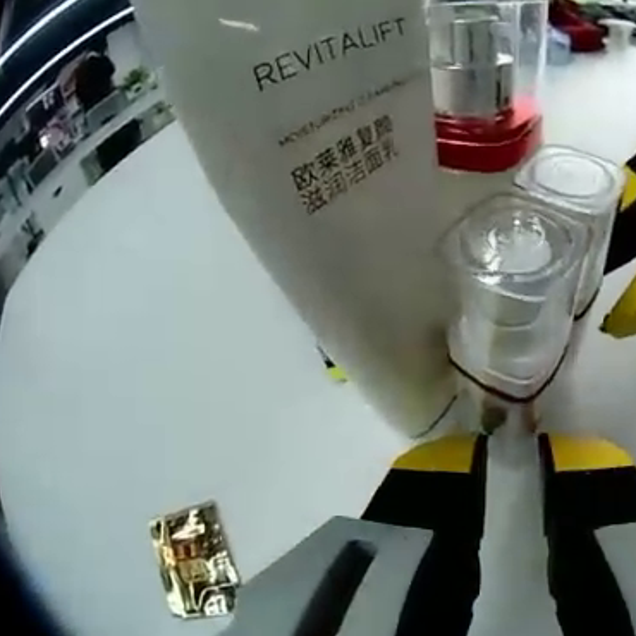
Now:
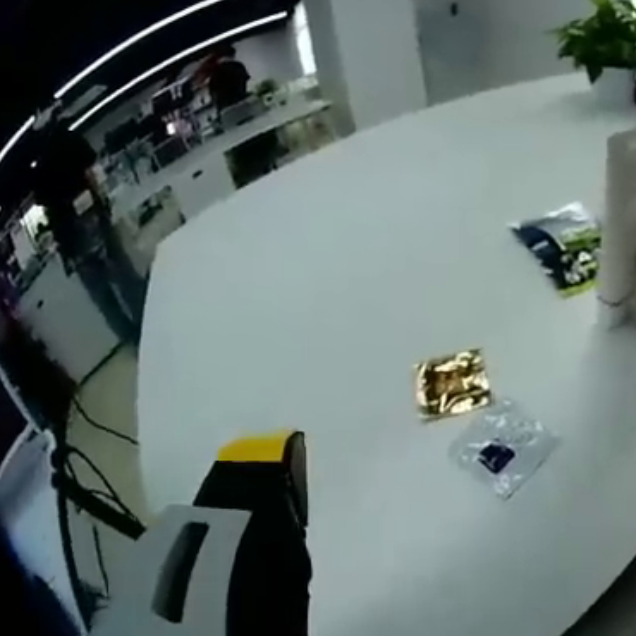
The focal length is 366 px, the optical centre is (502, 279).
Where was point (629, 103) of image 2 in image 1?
hidden
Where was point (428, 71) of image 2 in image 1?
hidden
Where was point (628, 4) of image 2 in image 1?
out of view
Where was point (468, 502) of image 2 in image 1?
out of view
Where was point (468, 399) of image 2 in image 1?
[219, 595]
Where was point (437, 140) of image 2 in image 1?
hidden
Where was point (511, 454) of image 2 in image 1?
out of view
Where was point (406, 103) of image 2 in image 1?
hidden
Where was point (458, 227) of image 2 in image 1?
[217, 246]
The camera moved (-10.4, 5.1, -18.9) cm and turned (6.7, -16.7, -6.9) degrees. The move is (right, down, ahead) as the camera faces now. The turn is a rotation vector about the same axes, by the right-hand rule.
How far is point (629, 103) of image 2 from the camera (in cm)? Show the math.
Same point in image 1: hidden, so can't triangulate
Estimated depth ≈ 98.2 cm
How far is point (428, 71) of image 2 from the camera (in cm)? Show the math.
Same point in image 1: hidden, so can't triangulate
Estimated depth ≈ 309.2 cm
